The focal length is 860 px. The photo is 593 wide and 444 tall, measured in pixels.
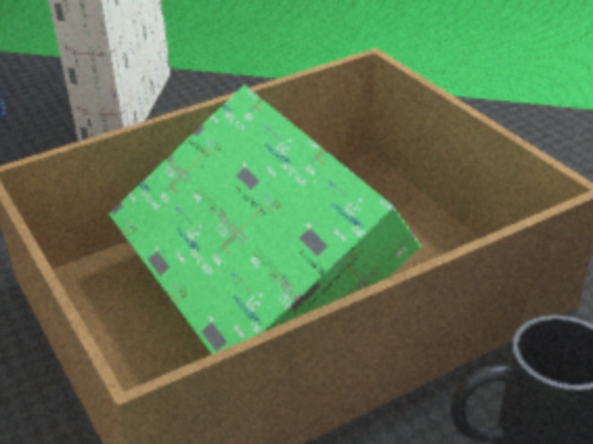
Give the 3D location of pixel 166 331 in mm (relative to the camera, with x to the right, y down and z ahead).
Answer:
(-110, 93, 721)

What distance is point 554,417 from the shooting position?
0.549 m

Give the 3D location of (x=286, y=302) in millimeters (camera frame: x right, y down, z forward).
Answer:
(-7, 57, 605)

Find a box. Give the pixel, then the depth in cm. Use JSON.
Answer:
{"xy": [258, 225], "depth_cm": 65.8}

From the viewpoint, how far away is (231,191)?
0.693 metres

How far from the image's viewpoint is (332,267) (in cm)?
60.4

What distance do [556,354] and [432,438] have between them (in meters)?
0.108

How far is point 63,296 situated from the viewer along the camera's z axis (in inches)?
23.02

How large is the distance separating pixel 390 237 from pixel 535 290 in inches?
5.64

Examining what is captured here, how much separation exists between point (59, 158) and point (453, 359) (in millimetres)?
370

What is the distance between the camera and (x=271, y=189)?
2.206 ft

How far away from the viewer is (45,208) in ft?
2.472

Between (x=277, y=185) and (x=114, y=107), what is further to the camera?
(x=114, y=107)

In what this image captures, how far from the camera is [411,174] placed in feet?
2.888

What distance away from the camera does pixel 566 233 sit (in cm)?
66.7

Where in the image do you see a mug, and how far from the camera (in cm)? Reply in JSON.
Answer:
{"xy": [545, 411], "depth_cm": 54.9}

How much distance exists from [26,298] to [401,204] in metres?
0.370
